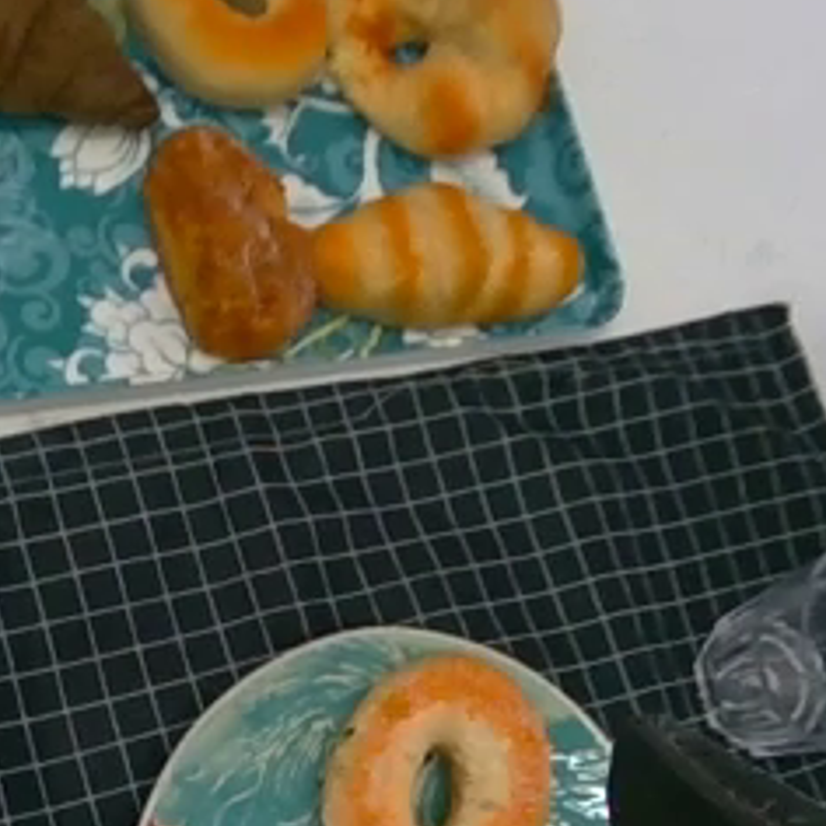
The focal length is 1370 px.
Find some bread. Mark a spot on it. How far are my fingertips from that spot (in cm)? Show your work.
Where the fingertips would meet: at (232, 737), depth ≈ 14.9 cm
Bread: at (432, 253), depth ≈ 57.1 cm
Ahead = object depth - fingertip depth = 57.1 - 14.9 = 42.2 cm
Right of the fingertips ≈ 6.7 cm
Down from the fingertips ≈ -15.3 cm
Straight-line distance = √(ahead² + right² + down²) = √(42.2² + 6.7² + (-15.3)²) = 45.4 cm
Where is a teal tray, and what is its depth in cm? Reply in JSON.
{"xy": [36, 295], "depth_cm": 55.4}
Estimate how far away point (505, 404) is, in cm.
60.2
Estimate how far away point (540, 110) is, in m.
0.648
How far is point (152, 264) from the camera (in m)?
0.571
